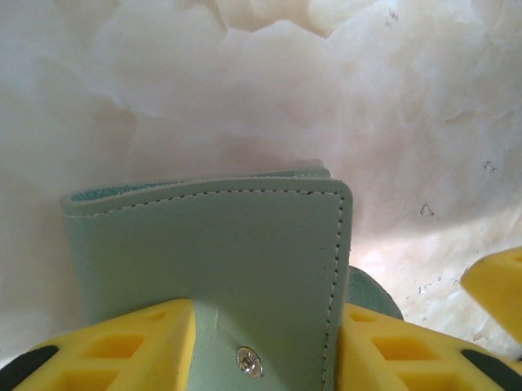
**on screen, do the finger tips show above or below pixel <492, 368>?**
above

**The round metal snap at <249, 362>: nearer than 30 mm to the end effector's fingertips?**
yes

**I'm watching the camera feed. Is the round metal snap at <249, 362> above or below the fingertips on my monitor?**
below

